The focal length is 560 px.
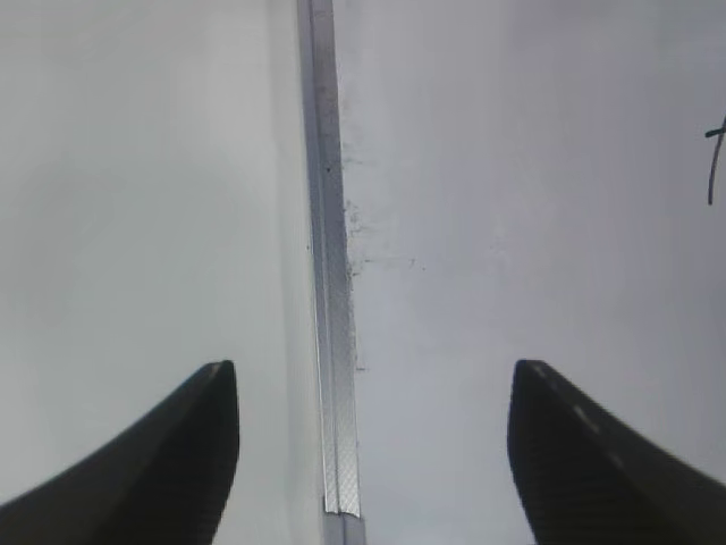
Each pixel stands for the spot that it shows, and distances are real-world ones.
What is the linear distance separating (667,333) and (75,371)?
28.9 centimetres

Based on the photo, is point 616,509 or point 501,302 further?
point 501,302

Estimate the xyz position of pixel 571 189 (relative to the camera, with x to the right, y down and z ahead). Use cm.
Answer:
(10.3, -3.2, 27.6)

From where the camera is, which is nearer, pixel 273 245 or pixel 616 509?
pixel 616 509

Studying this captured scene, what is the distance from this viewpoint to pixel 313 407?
273 millimetres

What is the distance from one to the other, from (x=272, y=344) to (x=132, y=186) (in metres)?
0.10

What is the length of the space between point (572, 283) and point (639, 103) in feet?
0.31

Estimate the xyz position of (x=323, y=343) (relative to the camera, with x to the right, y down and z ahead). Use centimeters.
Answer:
(-1.9, 4.4, 27.2)

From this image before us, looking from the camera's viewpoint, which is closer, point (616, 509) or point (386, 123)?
point (616, 509)

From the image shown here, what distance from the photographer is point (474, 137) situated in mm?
273

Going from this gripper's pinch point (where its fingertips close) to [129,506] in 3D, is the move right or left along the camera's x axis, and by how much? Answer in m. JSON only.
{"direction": "left", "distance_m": 0.031}

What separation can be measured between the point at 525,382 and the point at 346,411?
0.18 metres

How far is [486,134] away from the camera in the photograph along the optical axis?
273mm

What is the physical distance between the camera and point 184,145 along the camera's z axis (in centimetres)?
26.7

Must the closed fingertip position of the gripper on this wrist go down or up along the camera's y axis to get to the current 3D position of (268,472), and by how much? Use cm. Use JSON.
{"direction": "down", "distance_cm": 7.5}

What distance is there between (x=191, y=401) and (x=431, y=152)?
0.20 meters

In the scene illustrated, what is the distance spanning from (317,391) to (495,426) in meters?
0.09

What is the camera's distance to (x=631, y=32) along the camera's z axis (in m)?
0.28

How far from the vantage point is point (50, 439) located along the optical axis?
0.27m

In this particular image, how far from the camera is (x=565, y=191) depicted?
276 mm

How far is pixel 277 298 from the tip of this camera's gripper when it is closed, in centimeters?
15.7

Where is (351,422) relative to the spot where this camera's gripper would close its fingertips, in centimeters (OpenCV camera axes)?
(-0.8, 5.1, 15.3)

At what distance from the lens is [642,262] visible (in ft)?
0.92

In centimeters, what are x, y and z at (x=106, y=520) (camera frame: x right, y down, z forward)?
(-3.0, 3.1, 6.6)

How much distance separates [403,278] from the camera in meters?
0.27
